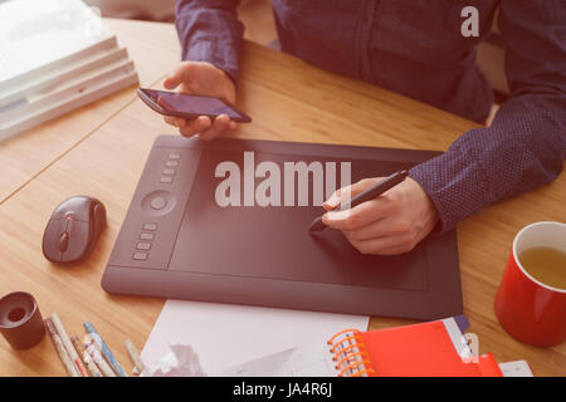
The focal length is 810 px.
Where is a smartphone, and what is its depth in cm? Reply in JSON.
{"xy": [190, 104], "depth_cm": 99.9}
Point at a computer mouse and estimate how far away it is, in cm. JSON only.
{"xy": [73, 230], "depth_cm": 89.1}
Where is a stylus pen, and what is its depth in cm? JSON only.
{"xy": [365, 196], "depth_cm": 86.2}
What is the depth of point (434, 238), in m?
0.902
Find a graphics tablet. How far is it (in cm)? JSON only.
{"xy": [271, 234], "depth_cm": 89.9}
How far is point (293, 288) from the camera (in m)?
0.855
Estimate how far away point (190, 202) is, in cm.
93.1
